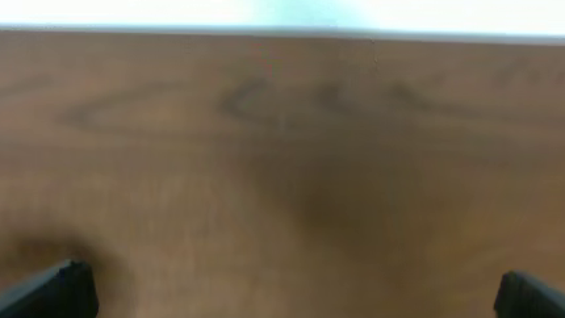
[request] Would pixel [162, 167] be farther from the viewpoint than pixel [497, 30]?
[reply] No
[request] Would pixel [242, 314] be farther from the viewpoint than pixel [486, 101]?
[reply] No
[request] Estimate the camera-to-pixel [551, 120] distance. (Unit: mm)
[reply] Maybe 422 millimetres.
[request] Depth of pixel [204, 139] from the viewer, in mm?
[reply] The camera is 384 millimetres from pixel [204, 139].
